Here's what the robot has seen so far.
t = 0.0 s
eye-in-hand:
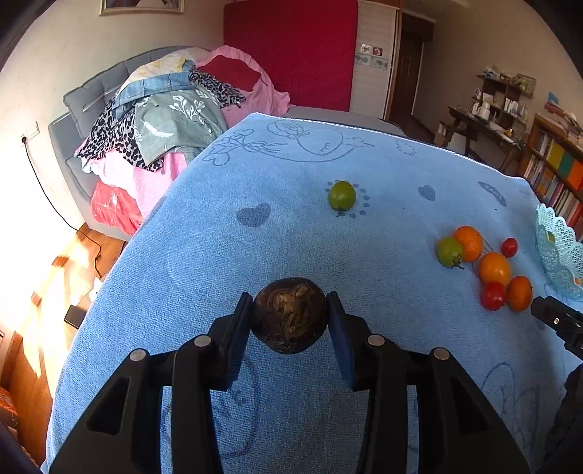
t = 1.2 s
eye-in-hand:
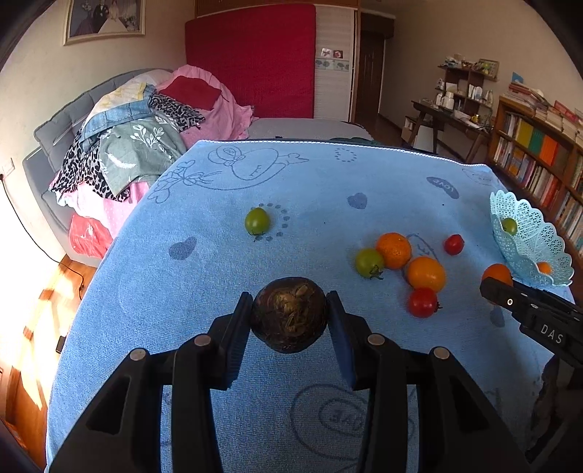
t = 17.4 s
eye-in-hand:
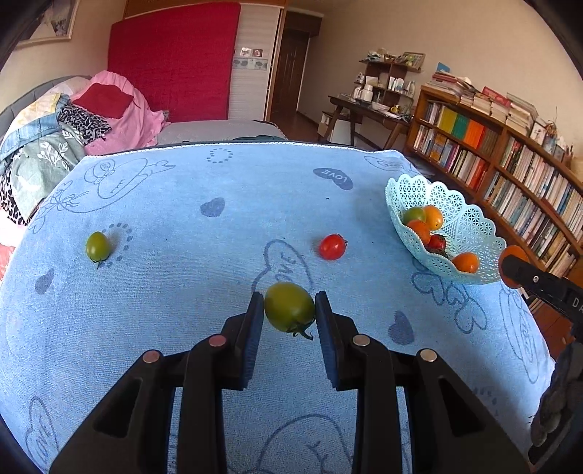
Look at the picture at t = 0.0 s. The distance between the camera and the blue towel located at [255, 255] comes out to 18 cm.
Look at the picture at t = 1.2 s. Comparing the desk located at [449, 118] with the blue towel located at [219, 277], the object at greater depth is the desk.
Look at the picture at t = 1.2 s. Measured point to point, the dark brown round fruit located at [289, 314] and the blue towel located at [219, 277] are 13 cm apart.
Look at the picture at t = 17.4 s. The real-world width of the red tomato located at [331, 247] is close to 3 cm.
